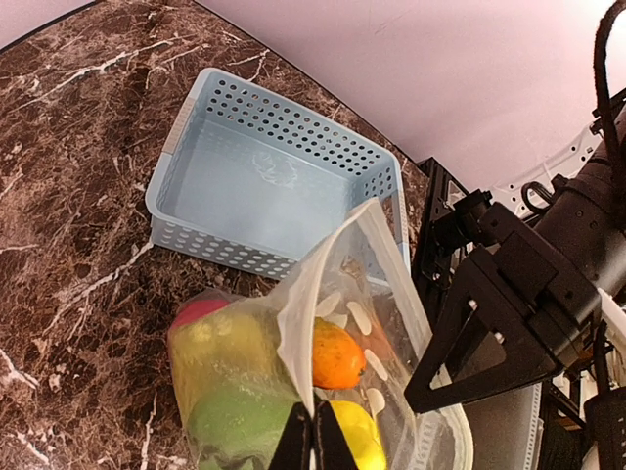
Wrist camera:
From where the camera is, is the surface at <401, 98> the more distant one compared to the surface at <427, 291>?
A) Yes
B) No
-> A) Yes
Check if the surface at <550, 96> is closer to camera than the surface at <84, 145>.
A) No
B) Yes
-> A) No
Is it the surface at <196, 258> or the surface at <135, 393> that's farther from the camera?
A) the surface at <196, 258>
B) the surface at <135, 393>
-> A) the surface at <196, 258>
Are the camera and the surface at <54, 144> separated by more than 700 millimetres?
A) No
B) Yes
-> A) No
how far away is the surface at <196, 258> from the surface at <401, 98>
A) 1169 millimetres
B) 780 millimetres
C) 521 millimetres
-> C) 521 millimetres
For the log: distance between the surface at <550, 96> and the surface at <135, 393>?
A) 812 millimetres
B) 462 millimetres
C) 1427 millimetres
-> A) 812 millimetres
